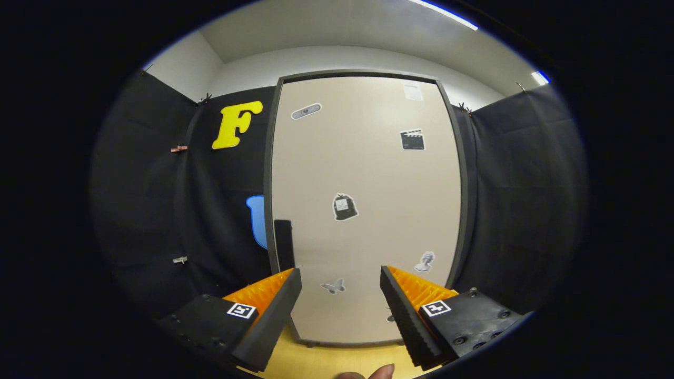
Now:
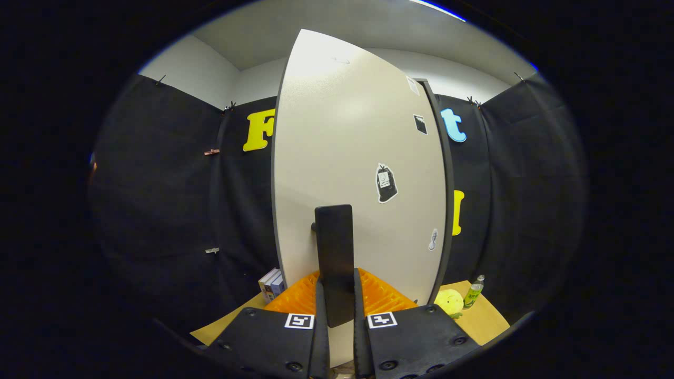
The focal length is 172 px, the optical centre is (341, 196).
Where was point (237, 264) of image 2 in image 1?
[207, 274]
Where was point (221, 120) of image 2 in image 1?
[193, 114]
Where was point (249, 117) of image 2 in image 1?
[223, 110]
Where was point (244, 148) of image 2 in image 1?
[214, 146]
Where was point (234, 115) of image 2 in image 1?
[207, 108]
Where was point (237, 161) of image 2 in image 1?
[205, 160]
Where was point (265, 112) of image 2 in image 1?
[240, 106]
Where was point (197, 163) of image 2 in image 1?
[164, 161]
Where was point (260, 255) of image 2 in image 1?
[231, 266]
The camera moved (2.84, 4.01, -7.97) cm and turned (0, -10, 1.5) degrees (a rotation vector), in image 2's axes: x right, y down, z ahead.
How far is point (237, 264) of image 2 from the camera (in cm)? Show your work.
Same point in image 1: (207, 274)
Lens distortion: too large to triangulate
Depth: about 84.0 cm
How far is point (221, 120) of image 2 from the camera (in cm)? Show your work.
Same point in image 1: (193, 114)
Lens distortion: too large to triangulate
Depth: about 91.0 cm
